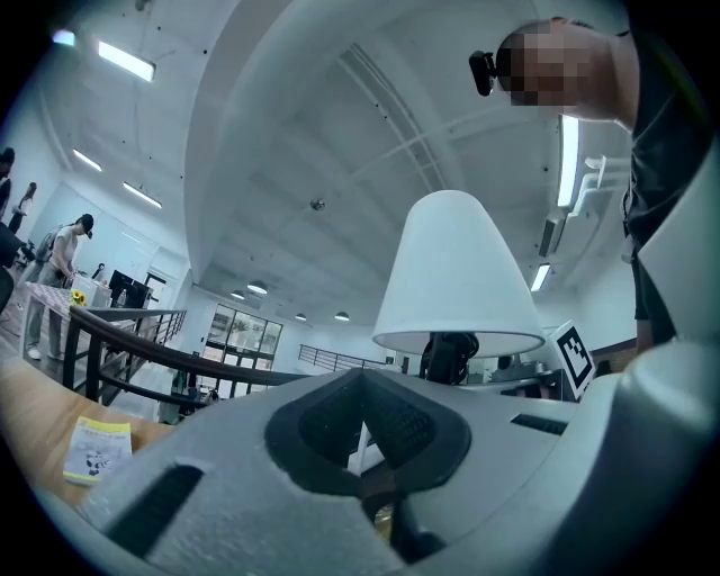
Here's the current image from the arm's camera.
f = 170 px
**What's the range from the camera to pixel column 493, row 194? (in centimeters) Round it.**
205 cm

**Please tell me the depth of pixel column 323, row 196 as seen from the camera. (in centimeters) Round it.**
293 cm

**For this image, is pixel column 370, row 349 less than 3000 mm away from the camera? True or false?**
false

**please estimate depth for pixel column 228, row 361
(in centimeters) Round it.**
622 cm

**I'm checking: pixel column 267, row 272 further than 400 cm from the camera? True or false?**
true

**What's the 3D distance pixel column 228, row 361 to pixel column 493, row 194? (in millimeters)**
10271 mm

